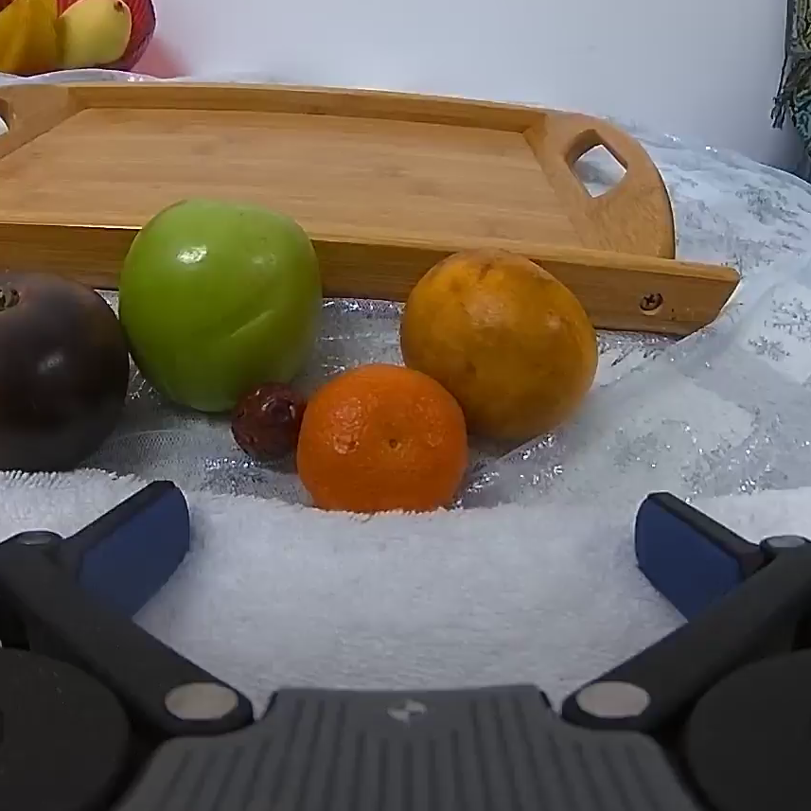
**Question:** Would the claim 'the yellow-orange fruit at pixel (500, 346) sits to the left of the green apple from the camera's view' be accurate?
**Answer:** no

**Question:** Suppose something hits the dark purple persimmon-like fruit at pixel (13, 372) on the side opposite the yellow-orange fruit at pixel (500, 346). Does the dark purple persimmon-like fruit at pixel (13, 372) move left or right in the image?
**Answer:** right

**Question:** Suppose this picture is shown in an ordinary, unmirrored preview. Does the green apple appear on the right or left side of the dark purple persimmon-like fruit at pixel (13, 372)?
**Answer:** right

